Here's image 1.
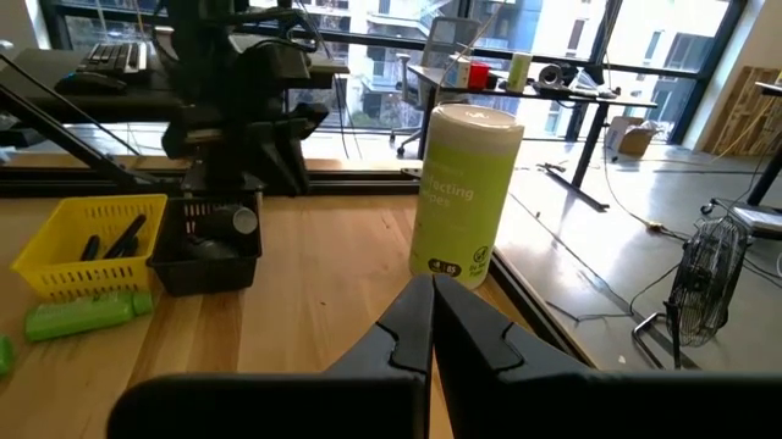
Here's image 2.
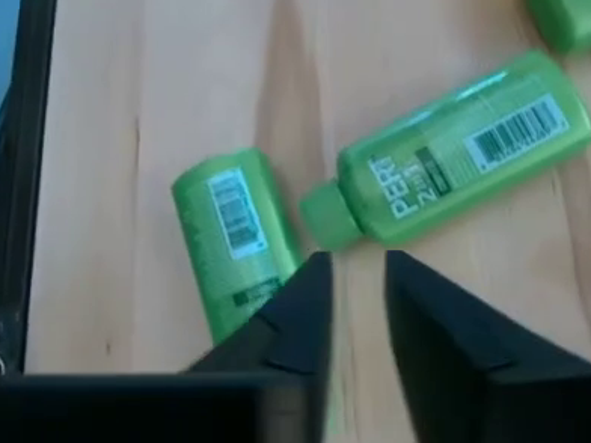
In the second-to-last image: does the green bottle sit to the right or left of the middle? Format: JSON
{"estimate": "left"}
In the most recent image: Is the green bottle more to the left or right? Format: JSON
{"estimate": "right"}
